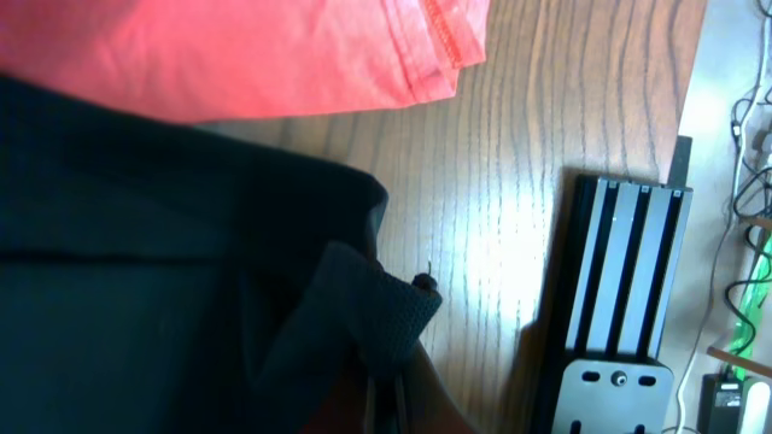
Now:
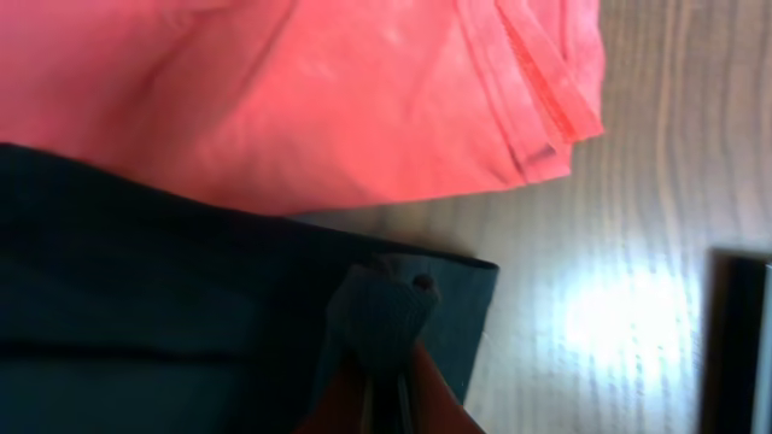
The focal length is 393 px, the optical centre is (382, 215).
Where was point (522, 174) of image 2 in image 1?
[413, 93]
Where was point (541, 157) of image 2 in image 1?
[430, 78]
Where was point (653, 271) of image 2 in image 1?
[518, 185]
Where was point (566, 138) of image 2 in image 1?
[454, 63]
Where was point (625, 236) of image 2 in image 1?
[498, 155]
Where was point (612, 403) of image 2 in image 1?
[478, 292]
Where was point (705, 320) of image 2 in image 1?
[553, 225]
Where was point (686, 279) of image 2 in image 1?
[543, 192]
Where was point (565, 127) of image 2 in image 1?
[453, 52]
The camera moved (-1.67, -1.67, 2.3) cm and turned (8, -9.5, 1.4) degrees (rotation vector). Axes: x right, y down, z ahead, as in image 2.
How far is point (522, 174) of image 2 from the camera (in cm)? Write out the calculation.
Same point in image 1: (413, 93)
Lens distortion: small
Without the rotation = (413, 93) rotated by (-8, 9.5, -1.4) degrees = (476, 147)
Disparity in x = 476 - 522 = -46 px
Pixels from centre = 476 - 382 = 94 px
Depth = (focal length × move right - pixels from centre × move ahead) / disparity = (393 × (-1.67) - 94 × 2.3) / (-46) = (-656.31 - 216.2) / (-46) = -872.51 / (-46) = 19.0 cm
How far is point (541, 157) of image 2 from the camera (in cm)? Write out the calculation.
Same point in image 1: (430, 78)
Lens distortion: small
Without the rotation = (430, 78) rotated by (-8, 9.5, -1.4) degrees = (492, 132)
Disparity in x = 492 - 541 = -49 px
Pixels from centre = 492 - 382 = 110 px
Depth = (focal length × move right - pixels from centre × move ahead) / disparity = (393 × (-1.67) - 110 × 2.3) / (-49) = (-656.31 - 253) / (-49) = -909.31 / (-49) = 18.6 cm
